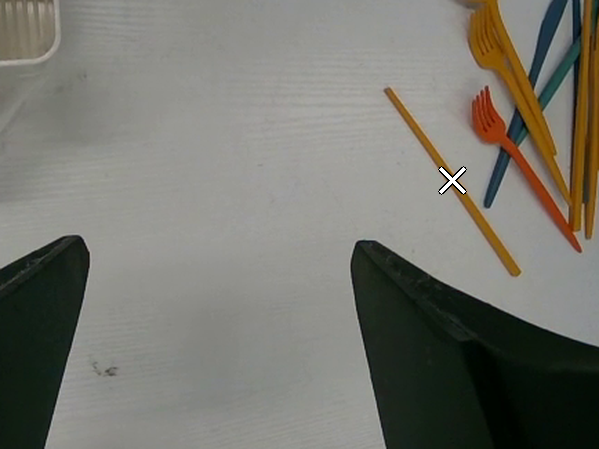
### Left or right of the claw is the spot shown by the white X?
right

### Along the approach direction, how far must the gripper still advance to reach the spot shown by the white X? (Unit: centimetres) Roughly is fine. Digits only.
18

